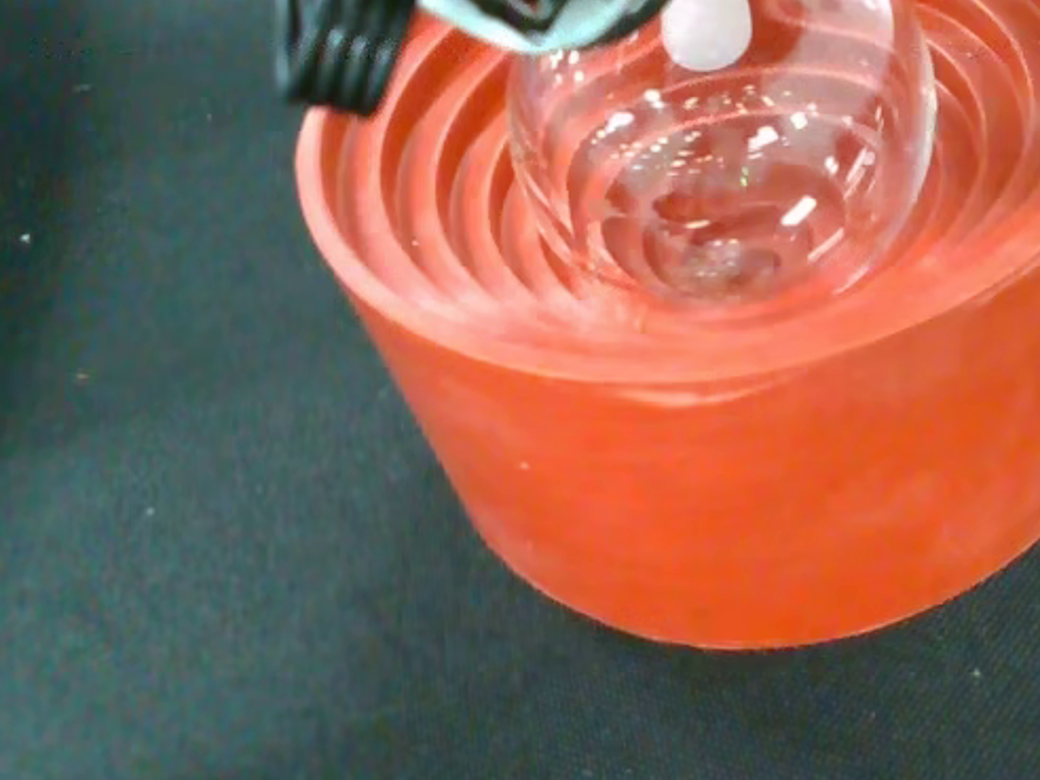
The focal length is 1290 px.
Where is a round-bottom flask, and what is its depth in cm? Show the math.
Pixel: (730, 155)
Edges: (571, 265), (905, 0)
Apparent span = √((905 - 571)² + (265 - 0)²) = 426 px
True span ≈ 4.8 cm
Distance = focal length · true span / apparent span = 1290 · 4.8 / 426 = 14.5 cm
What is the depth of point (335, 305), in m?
0.204
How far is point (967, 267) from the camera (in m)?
0.117
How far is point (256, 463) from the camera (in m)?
0.184
